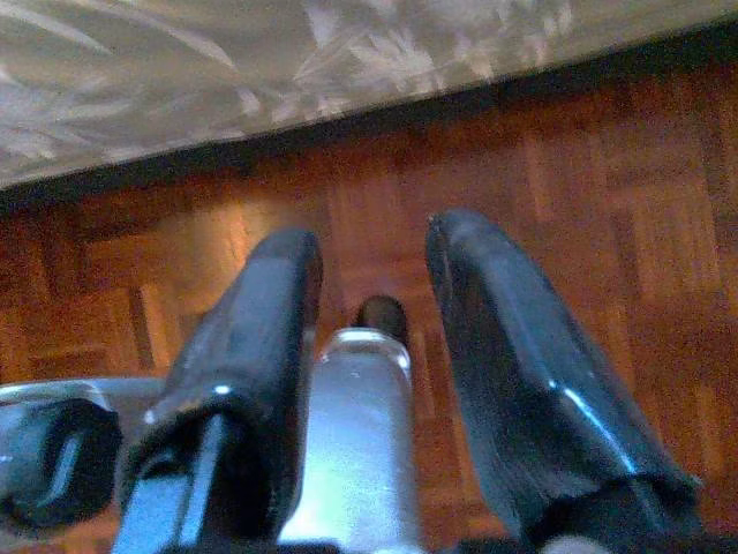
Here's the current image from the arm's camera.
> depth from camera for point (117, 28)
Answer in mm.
about 305 mm
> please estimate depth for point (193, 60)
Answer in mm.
about 351 mm
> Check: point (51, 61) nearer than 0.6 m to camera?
yes
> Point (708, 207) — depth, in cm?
about 63.9 cm
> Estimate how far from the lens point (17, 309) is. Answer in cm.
about 73.3 cm
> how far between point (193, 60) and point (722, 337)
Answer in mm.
about 752 mm
